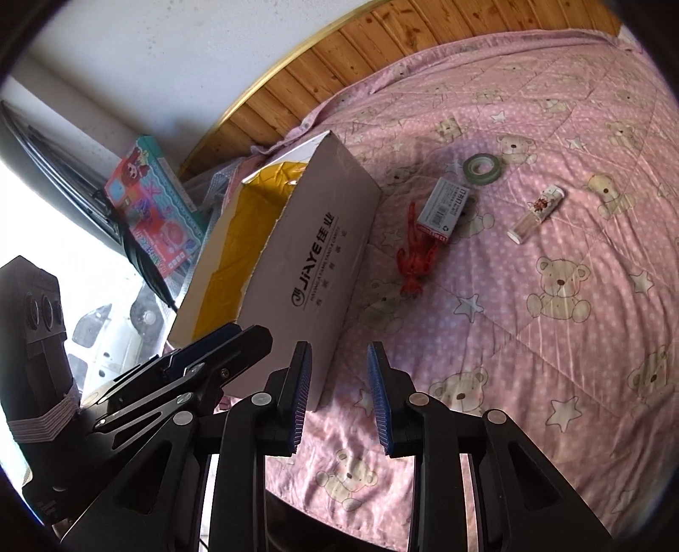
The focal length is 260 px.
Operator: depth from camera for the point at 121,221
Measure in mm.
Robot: Approx. 715 millimetres
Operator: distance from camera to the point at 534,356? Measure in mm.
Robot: Approx. 154 millimetres
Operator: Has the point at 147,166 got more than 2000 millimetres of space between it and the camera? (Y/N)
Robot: N
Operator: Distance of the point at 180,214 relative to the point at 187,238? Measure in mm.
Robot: Approx. 89 millimetres
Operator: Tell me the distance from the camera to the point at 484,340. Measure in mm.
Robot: Approx. 188 millimetres
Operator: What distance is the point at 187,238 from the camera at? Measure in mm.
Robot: Approx. 794 millimetres
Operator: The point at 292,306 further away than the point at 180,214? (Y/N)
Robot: N
